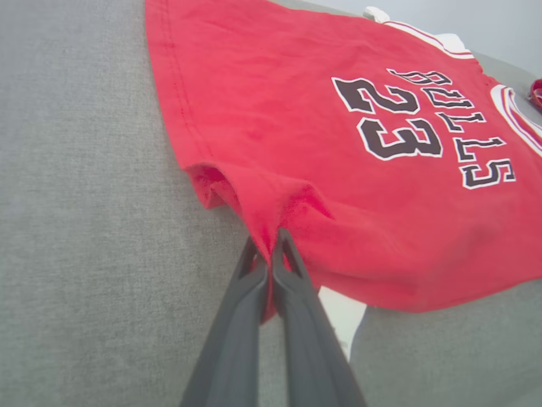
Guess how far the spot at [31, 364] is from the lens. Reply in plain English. Its depth is about 9.9 centimetres.
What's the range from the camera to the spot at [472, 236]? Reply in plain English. I'd say 18.4 centimetres.
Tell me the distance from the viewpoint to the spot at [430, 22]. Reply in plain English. Somewhere near 60.6 centimetres.
